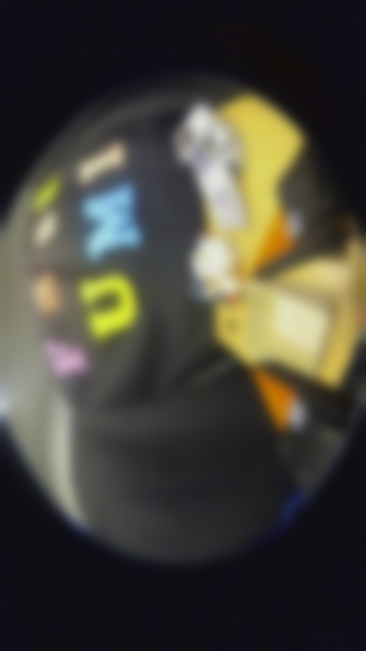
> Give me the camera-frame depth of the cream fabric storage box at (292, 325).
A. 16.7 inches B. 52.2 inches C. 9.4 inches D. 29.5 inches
A
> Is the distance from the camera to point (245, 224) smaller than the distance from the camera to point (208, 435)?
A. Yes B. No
A
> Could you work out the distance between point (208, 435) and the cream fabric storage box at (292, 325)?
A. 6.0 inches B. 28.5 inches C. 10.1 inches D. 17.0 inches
B
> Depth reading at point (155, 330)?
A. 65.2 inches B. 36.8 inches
B
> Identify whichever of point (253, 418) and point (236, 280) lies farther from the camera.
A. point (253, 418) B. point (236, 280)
A
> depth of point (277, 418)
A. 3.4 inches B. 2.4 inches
A
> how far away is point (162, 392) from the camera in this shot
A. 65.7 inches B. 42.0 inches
B
